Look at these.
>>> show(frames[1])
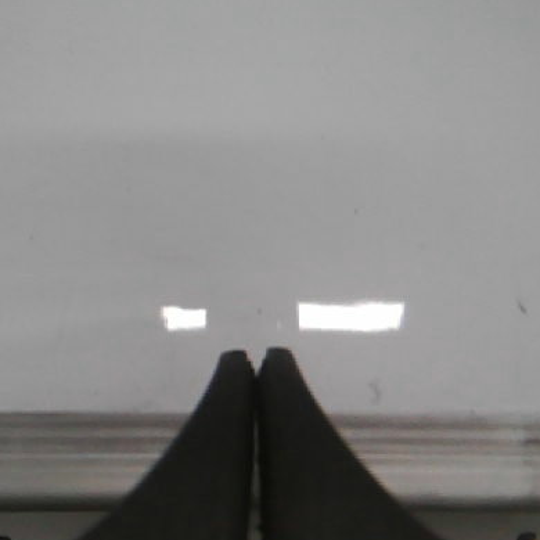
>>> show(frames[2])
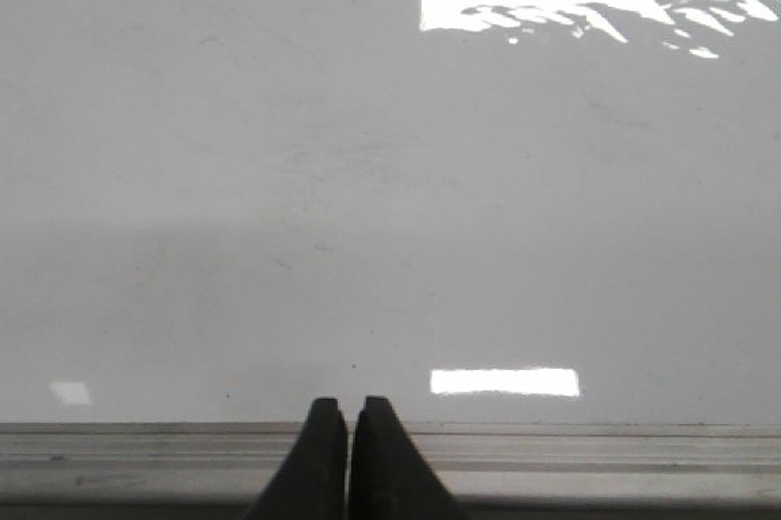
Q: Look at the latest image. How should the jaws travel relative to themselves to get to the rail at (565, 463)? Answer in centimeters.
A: Right: 5.6 centimetres, then down: 3.8 centimetres, then forward: 4.3 centimetres.
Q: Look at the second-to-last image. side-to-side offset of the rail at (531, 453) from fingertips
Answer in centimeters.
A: Right: 6.3 centimetres.
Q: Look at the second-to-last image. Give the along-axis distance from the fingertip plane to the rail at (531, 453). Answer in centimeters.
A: 3.1 centimetres.
